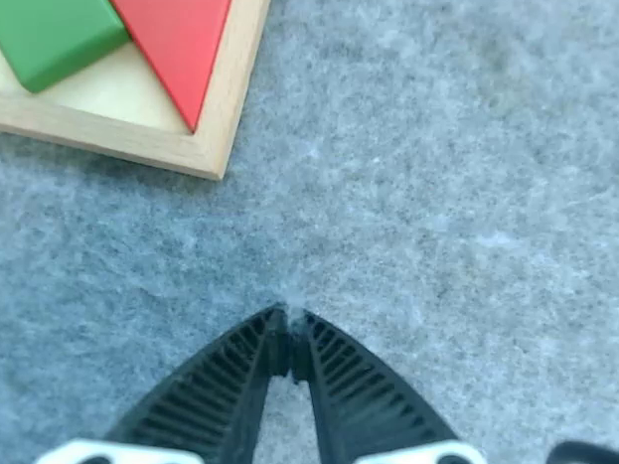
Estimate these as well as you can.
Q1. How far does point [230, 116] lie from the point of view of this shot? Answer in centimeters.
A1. Approx. 13.4 centimeters.

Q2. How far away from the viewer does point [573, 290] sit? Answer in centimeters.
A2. Approx. 13.8 centimeters.

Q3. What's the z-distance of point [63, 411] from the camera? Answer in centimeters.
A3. Approx. 13.0 centimeters.

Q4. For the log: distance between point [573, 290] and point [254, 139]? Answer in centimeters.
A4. Approx. 11.0 centimeters.

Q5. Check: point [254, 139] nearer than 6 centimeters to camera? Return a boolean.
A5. False

